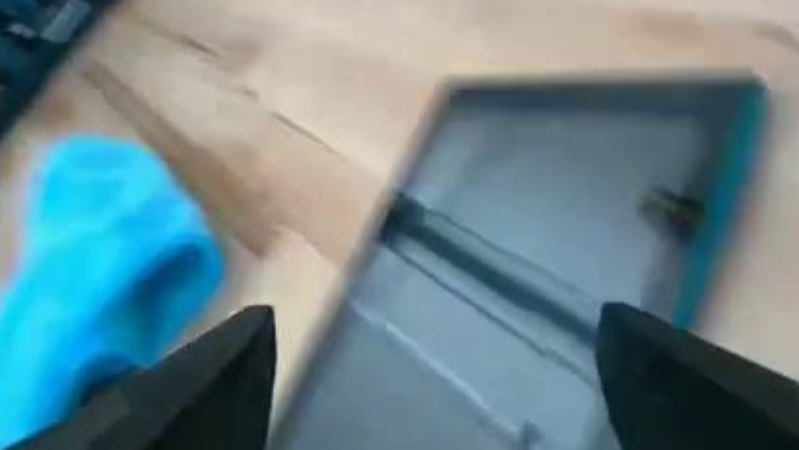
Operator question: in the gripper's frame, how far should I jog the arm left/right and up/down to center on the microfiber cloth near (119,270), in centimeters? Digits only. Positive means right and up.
-12.7, -6.1
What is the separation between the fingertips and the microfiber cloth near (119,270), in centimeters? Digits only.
21.2
